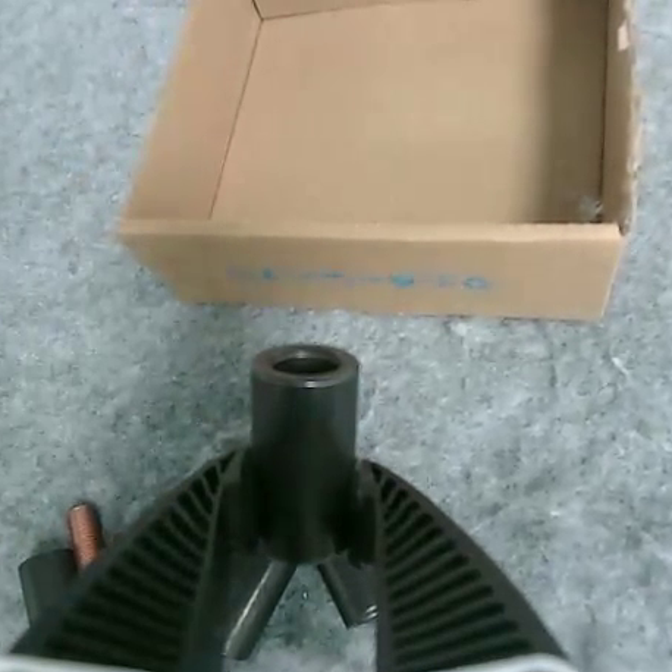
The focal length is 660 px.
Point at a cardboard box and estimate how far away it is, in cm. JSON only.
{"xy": [380, 272], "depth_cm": 20.2}
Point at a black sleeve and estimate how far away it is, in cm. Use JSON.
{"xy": [305, 433], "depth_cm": 11.7}
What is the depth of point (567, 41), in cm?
25.4
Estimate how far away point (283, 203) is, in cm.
26.0
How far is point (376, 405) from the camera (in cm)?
22.1
